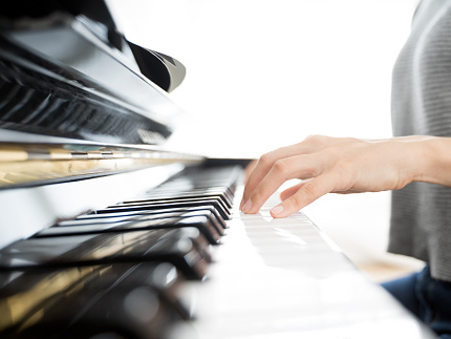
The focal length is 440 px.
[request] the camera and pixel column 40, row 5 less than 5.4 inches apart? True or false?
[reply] false
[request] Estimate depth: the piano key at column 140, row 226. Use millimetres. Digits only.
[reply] 203
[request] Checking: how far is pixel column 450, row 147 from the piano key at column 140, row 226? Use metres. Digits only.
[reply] 0.179
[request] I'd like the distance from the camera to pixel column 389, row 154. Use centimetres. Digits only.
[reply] 25.1
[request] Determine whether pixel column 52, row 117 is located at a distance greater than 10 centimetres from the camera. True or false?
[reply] true
